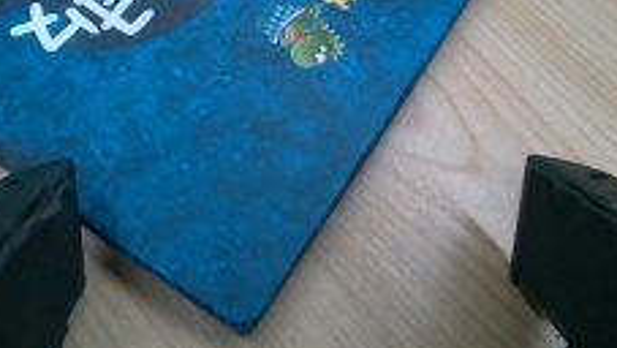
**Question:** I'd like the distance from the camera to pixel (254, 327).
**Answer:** Estimated at 3.9 inches.

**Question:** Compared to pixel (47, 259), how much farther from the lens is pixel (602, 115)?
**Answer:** Roughly 2.0 inches.

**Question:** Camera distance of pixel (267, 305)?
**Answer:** 3.8 inches, roughly.

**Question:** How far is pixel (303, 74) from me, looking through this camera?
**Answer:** 4.1 inches.

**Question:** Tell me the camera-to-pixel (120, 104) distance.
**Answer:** Pixel (120, 104) sits about 3.9 inches away.

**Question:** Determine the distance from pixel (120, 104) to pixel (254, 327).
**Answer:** About 1.7 inches.

